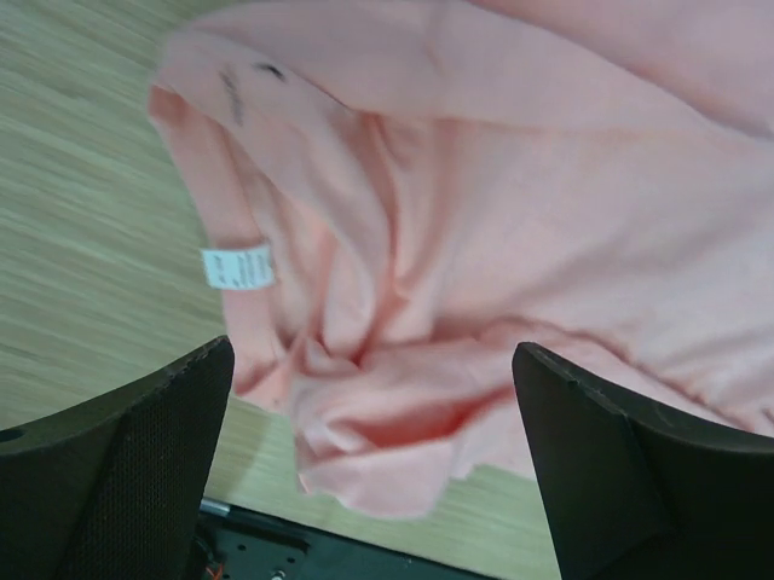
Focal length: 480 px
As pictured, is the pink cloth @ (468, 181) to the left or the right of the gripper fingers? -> right
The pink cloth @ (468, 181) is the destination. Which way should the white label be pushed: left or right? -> right
